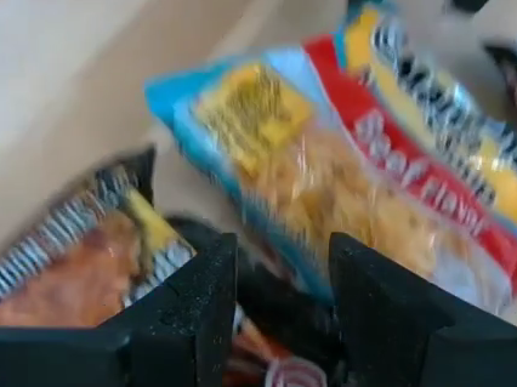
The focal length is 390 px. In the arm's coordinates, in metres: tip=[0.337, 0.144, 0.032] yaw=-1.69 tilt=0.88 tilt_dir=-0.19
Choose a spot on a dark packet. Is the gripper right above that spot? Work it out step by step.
Dark packet: at (260, 339)
Spot straight below the gripper: (272, 267)
Offset right in the image ≈ -0.005 m
Offset up in the image ≈ -0.022 m
Image right, in the arm's axes = (cos(yaw), sin(yaw)) = (cos(-1.69), sin(-1.69)) = (-0.119, -0.993)
Image up, in the arm's axes = (-sin(yaw), cos(yaw)) = (0.993, -0.119)
Move = offset right × image right + offset up × image up = -0.005 × (-0.119, -0.993) + (-0.022) × (0.993, -0.119) = (-0.021, 0.008) m
New position = tip + move = (0.337, 0.144) + (-0.021, 0.008) = (0.316, 0.152) m
Length of the move = √((-0.021)² + 0.008²) = 0.022 m
Lined up (within 0.02 m)? 0.022 ≥ 0.02, so no
